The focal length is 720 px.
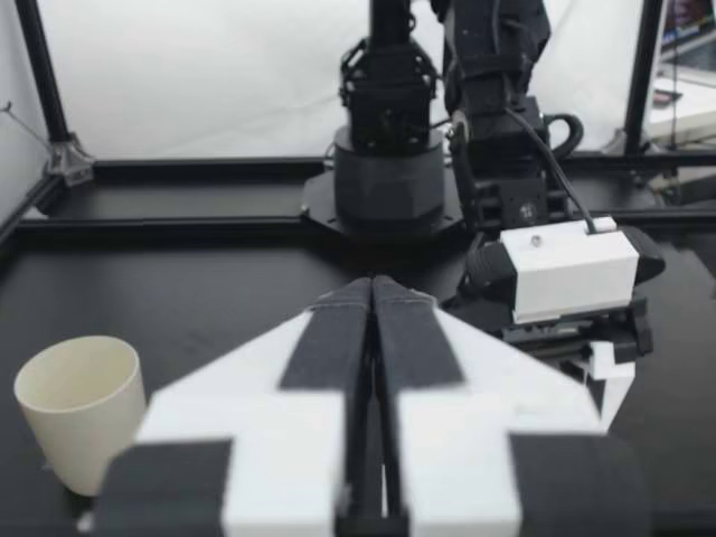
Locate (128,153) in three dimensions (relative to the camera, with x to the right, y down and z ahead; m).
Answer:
(-0.344, -0.152, 0.975)

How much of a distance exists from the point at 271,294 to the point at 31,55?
1.477ft

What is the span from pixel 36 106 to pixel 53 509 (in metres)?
0.571

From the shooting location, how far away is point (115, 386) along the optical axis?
0.497 m

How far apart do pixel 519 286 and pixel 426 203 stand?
401 millimetres

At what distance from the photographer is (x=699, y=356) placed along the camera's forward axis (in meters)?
0.581

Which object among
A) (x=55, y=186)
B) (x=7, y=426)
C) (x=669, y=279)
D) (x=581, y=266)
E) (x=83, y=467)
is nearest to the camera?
(x=581, y=266)

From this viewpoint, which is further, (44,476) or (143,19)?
(143,19)

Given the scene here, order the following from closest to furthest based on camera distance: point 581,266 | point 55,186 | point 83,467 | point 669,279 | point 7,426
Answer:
point 581,266 → point 83,467 → point 7,426 → point 669,279 → point 55,186

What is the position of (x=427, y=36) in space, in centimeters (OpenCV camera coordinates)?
(5.9, -28.5, 89.0)

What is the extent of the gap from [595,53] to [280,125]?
421 millimetres

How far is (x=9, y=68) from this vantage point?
807 mm

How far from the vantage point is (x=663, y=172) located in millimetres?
915

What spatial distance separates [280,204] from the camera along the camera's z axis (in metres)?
0.837

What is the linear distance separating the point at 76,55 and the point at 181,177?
0.201 m

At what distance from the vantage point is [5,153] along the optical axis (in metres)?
0.789

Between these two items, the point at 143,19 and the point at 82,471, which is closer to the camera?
the point at 82,471

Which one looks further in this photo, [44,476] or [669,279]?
[669,279]

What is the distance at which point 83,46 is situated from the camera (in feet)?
2.931

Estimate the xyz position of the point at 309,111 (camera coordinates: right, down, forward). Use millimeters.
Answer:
(-95, -206, 958)

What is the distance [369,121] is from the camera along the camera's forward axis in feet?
2.182

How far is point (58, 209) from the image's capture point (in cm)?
84.0

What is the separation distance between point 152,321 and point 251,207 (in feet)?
0.748
